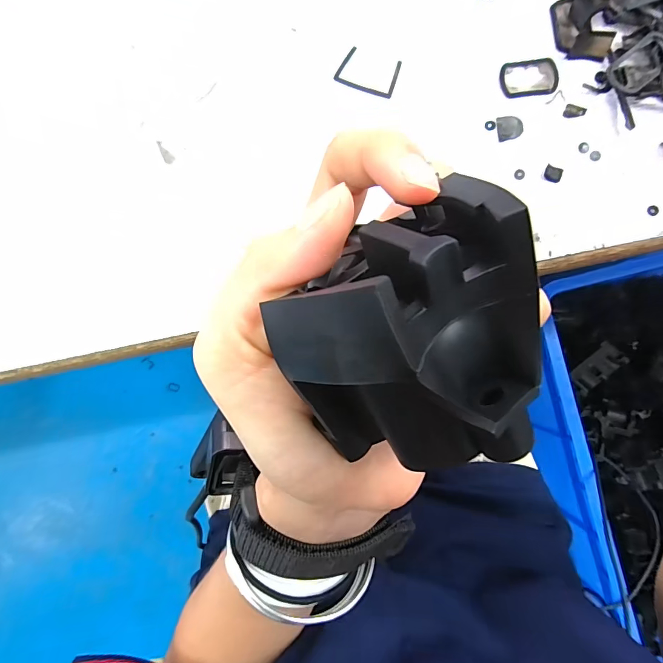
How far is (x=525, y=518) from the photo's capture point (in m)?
0.300

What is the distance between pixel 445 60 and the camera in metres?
0.175

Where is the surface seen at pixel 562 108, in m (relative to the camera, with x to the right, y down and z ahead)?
(0.101, -0.098, 0.170)

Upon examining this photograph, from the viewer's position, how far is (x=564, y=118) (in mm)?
170

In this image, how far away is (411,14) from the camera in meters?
0.175

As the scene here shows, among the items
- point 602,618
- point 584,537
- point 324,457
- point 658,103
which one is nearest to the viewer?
point 324,457

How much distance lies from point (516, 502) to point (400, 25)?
324mm

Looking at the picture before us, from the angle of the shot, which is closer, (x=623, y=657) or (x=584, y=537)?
(x=623, y=657)

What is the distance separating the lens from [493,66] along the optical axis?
17.2cm

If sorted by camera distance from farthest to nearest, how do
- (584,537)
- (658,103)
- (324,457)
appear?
(584,537), (658,103), (324,457)

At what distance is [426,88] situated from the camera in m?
0.174

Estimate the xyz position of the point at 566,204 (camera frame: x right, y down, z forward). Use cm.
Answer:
(10.2, -5.5, 16.9)

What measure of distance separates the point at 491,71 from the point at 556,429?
55.7 centimetres

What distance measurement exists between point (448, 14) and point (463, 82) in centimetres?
3.2

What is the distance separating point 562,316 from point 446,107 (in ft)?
1.747

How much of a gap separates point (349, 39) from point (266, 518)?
0.204 m

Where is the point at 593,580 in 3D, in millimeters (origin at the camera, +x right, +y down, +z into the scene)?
(372, 354, 552)

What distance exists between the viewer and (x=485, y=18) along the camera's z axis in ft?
0.572

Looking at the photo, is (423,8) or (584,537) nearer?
(423,8)

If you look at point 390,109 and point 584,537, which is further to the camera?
point 584,537

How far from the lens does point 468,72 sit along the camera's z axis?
174 mm

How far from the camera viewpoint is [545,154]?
16.8cm

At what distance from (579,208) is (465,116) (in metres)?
0.064
